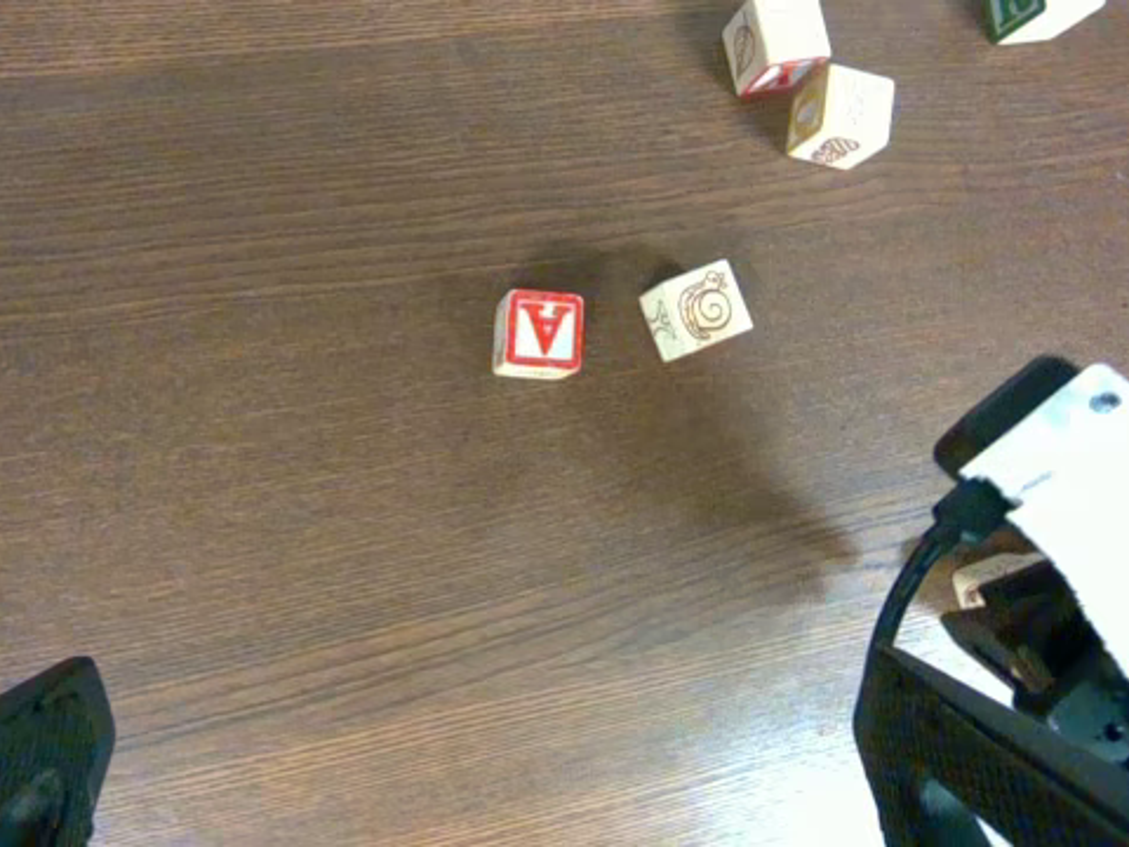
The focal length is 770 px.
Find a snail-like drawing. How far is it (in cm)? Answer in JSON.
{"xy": [704, 297], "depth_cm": 30.5}
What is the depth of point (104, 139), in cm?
30.3
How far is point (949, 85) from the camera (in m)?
0.363
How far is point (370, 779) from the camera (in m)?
0.303
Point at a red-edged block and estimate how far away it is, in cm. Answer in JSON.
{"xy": [542, 316], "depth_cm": 29.3}
